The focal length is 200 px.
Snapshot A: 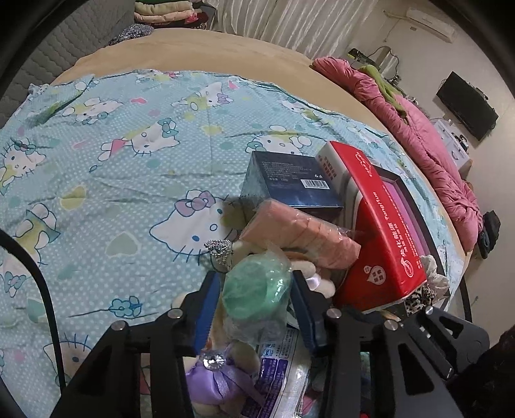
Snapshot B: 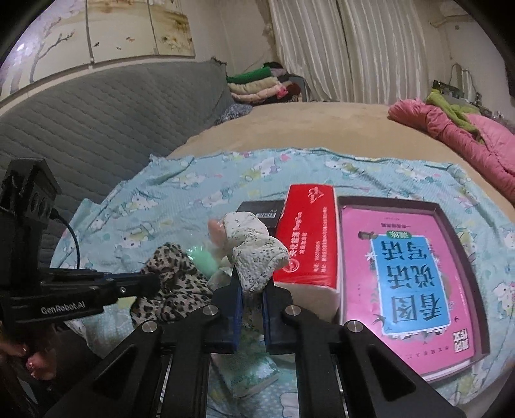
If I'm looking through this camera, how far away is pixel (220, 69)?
1483 mm
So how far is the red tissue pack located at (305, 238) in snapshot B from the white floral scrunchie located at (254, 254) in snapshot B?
116 mm
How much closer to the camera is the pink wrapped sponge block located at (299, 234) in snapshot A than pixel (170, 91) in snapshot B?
775 mm
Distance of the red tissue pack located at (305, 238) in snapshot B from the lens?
203 mm
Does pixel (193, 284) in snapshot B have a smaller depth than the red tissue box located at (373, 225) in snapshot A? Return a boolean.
False
